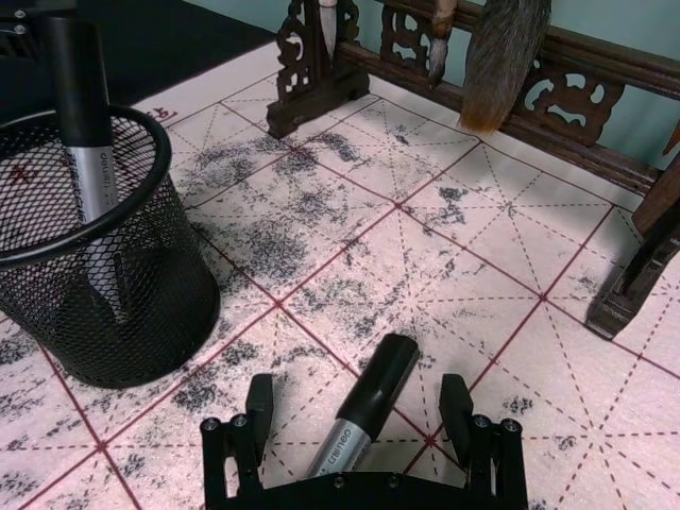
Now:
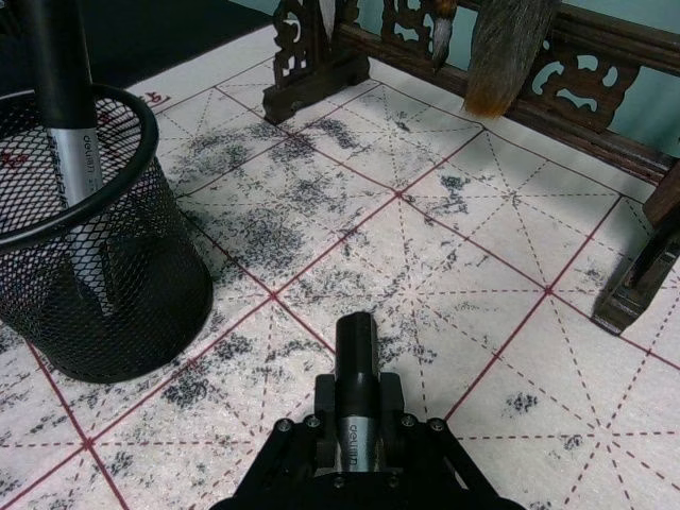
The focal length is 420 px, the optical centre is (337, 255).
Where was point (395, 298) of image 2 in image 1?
[396, 305]
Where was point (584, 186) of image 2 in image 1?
[578, 196]
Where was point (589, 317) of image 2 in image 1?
[582, 323]
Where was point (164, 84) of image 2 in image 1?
[170, 100]
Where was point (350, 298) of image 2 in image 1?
[351, 305]
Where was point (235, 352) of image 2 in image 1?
[242, 358]
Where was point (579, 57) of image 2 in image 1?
[568, 76]
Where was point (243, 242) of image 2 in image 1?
[249, 253]
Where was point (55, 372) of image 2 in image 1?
[69, 378]
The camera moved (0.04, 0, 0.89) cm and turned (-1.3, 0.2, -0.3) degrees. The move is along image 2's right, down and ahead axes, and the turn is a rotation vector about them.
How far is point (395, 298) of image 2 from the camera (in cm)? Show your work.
In image 1: (396, 305)
Lens distortion: small
Corrected for the turn = (396, 305) rotated by (1.3, -0.2, 0.3) degrees = (394, 296)
Parallax in y = 296 - 298 = -2 px, too small to triangulate
Estimated depth ≈ 21.3 cm
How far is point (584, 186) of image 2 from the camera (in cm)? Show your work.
In image 1: (578, 196)
Lens distortion: small
Corrected for the turn = (578, 196) rotated by (1.3, -0.2, 0.3) degrees = (577, 188)
Parallax in x = 577 - 584 = -7 px, too small to triangulate
Estimated depth ≈ 26.3 cm
